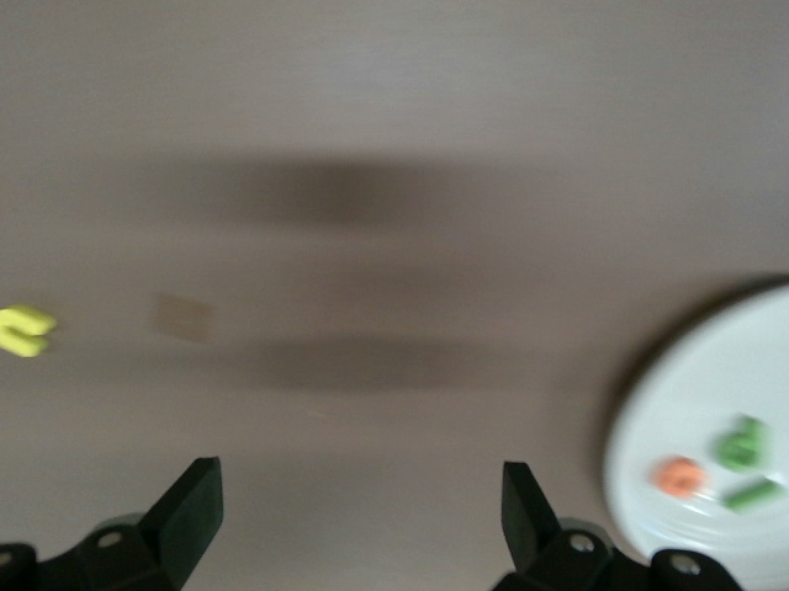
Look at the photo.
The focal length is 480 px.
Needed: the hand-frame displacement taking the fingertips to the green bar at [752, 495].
Right: 22.6 centimeters; down: 7.4 centimeters; forward: 11.2 centimeters
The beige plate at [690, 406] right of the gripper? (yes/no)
Yes
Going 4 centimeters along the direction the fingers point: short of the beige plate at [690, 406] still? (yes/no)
Yes
